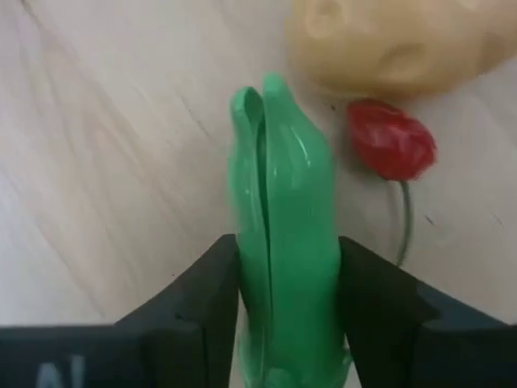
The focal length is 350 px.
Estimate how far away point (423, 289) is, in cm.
6.7
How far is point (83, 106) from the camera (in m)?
0.122
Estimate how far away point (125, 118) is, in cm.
12.1
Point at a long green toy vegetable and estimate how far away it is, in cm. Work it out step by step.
Position in the image: (282, 171)
Edges: (236, 234), (334, 229)
Size in pixels = sqrt((334 - 236)^2 + (234 - 229)^2) = 98 px
True size: about 2.6 cm
Distance = focal length * true size / size in pixels = 350 * 2.6 / 98 = 9.3 cm
